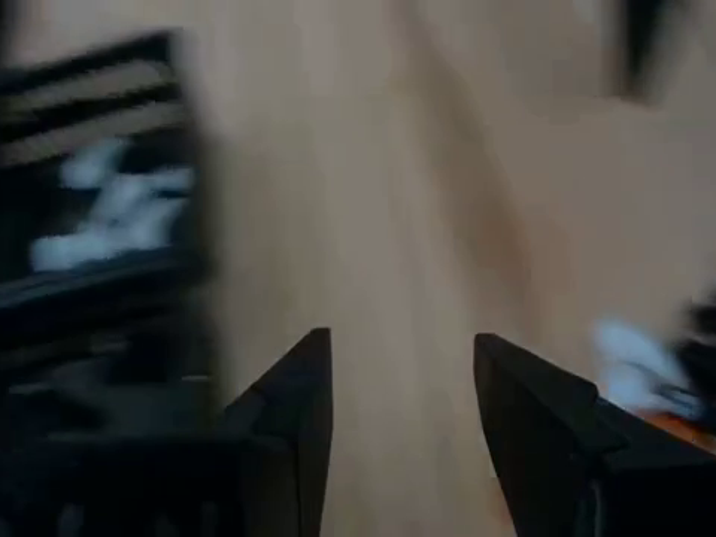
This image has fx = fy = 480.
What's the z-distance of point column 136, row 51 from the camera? 0.218 meters
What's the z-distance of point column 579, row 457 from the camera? 0.063 meters
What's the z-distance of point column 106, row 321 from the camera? 0.217 meters
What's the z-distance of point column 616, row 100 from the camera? 0.214 meters
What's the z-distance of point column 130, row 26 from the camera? 0.296 meters
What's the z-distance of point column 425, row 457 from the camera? 0.183 meters
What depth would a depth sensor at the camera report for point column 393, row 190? 0.223 meters
